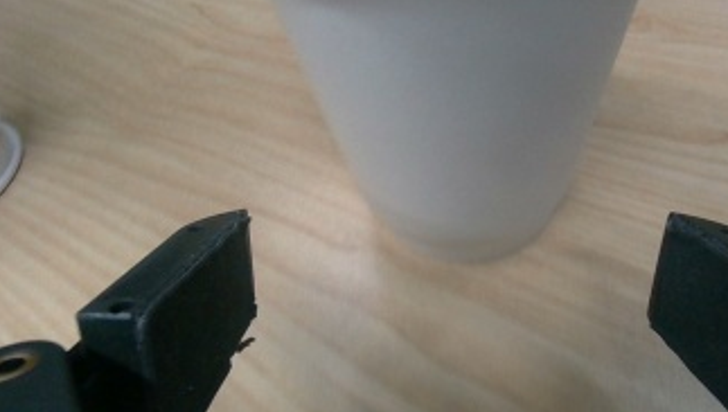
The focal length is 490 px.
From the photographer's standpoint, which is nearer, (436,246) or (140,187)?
(436,246)

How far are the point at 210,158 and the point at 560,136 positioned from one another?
13.5 cm

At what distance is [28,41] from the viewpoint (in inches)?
11.48

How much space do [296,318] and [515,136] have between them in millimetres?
79

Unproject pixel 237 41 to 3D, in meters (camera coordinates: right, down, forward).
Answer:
(-0.062, -0.082, 0.250)

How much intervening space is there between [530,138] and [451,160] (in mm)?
17

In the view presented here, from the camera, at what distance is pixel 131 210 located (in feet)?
0.596

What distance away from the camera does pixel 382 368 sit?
0.125m

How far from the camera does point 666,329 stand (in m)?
0.085

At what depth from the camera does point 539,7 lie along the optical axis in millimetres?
74

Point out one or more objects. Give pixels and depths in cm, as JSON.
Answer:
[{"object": "cup", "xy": [456, 82], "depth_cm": 8.4}]

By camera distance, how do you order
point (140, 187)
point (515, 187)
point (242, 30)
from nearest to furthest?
point (515, 187) < point (140, 187) < point (242, 30)

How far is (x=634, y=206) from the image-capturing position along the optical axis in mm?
142

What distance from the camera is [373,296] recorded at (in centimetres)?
13.9

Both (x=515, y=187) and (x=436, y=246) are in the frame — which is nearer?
(x=515, y=187)

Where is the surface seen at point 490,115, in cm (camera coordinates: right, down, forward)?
(2.4, -1.7, 9.1)

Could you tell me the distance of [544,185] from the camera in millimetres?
118

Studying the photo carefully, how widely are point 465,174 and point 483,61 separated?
0.101ft
